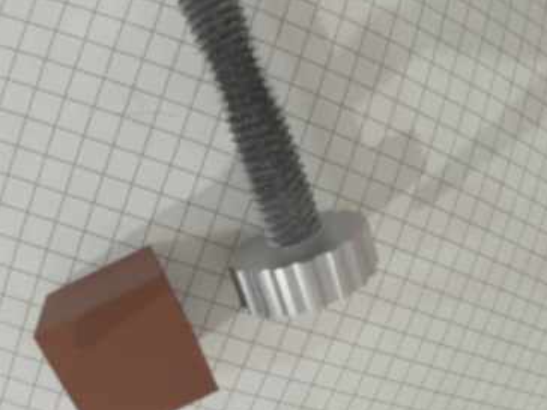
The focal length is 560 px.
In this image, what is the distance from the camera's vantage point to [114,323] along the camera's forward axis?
12.1cm

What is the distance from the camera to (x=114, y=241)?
0.15 meters

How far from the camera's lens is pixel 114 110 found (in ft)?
0.48

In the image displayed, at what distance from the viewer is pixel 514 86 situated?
18.3 cm

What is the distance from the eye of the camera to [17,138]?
0.455 feet

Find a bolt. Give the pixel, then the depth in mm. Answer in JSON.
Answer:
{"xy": [272, 167], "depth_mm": 134}

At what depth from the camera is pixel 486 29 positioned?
0.579ft

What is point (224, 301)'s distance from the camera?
16.2cm

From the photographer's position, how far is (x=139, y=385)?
0.408 feet

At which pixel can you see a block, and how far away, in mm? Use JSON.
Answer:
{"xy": [123, 346], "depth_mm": 122}
